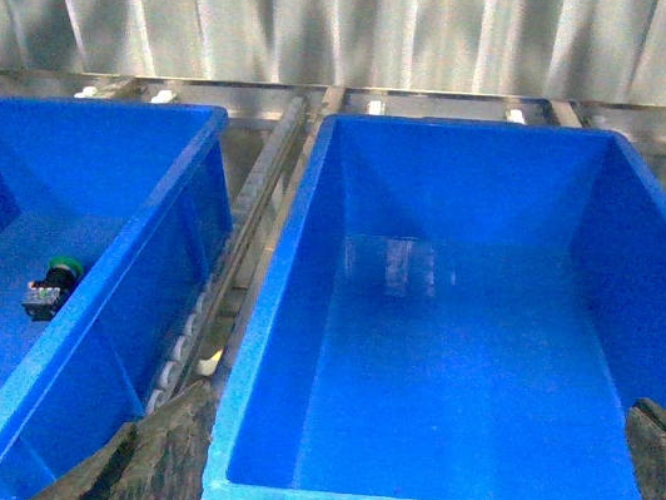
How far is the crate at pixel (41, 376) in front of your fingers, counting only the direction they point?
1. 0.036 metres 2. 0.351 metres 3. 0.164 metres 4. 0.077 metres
3

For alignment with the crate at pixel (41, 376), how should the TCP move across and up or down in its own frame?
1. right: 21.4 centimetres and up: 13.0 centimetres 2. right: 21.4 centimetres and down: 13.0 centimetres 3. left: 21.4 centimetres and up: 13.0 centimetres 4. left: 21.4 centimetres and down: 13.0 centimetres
4

